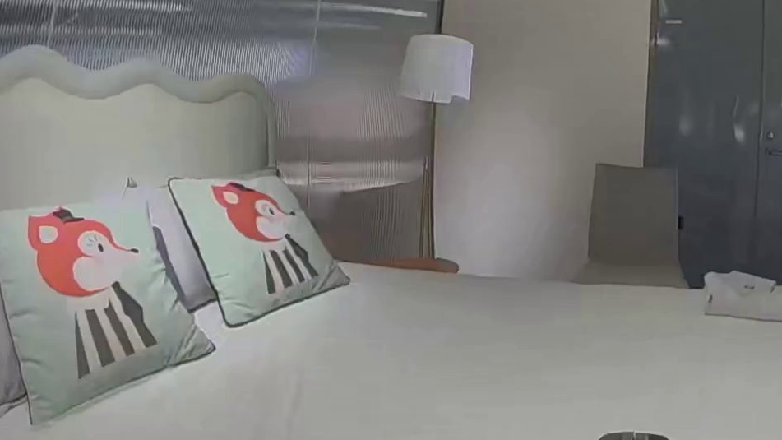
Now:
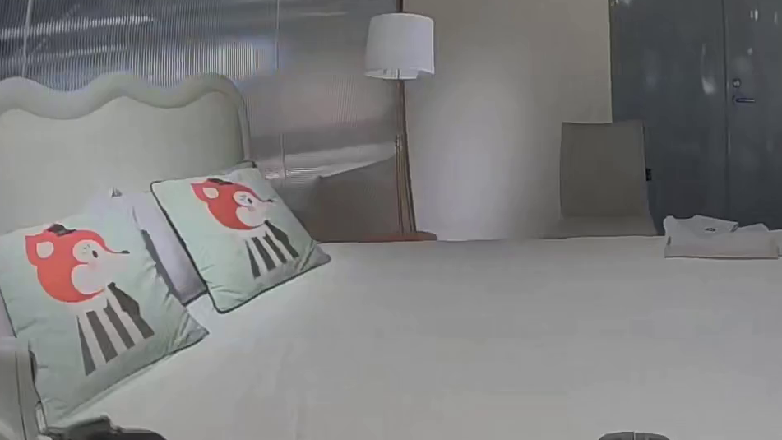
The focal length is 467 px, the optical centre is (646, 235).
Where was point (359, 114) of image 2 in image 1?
[389, 132]
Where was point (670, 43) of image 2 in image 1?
[707, 90]
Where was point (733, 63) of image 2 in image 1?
[768, 115]
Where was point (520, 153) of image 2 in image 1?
[548, 188]
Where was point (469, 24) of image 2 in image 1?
[507, 53]
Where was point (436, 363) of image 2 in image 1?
[467, 416]
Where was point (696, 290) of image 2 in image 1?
[740, 353]
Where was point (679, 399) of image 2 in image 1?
out of view
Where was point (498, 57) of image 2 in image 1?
[534, 89]
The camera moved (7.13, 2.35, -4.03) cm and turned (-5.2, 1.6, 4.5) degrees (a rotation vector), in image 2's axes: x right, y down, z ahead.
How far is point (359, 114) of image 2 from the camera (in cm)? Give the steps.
Same point in image 1: (389, 132)
Lens distortion: too large to triangulate
Estimated depth ≈ 225.5 cm
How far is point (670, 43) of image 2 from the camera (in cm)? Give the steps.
Same point in image 1: (707, 90)
Lens distortion: too large to triangulate
Estimated depth ≈ 273.3 cm
